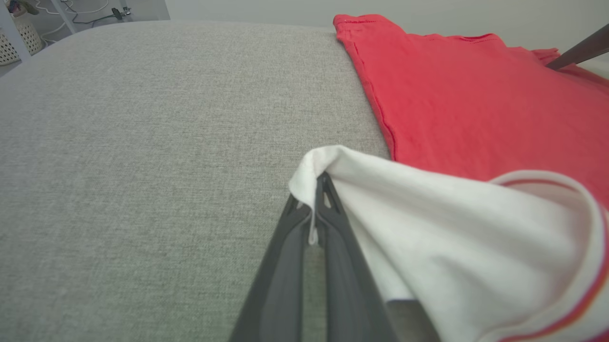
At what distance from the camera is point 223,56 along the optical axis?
22.0 cm

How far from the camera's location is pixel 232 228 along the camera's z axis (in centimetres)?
11.9

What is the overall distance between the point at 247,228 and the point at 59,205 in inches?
4.12

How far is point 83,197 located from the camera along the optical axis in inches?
4.88

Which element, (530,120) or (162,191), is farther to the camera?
(530,120)

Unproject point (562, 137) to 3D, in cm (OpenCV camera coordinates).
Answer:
(20.3, -2.0, 17.2)

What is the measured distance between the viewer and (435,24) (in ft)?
1.628

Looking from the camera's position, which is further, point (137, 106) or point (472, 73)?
point (472, 73)

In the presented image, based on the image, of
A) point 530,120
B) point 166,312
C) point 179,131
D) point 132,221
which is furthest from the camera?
point 530,120

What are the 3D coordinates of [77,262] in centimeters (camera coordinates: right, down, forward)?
(-10.8, 4.7, 10.5)

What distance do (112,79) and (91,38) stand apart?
0.417 ft

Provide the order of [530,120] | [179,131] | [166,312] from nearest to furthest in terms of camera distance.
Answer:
[166,312] < [179,131] < [530,120]

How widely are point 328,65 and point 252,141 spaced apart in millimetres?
116

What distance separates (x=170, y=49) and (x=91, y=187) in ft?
0.531

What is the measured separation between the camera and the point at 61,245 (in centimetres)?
10.9

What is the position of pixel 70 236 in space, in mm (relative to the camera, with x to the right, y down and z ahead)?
(-117, 37, 112)

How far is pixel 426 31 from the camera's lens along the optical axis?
1.661ft

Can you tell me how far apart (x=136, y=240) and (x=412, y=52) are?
0.278m

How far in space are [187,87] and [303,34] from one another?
15.4 centimetres

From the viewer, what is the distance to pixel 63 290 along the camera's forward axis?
9.8 cm

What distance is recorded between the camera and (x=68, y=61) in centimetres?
21.8

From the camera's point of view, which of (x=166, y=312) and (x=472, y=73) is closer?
(x=166, y=312)

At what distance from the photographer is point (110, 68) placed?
20.5 cm
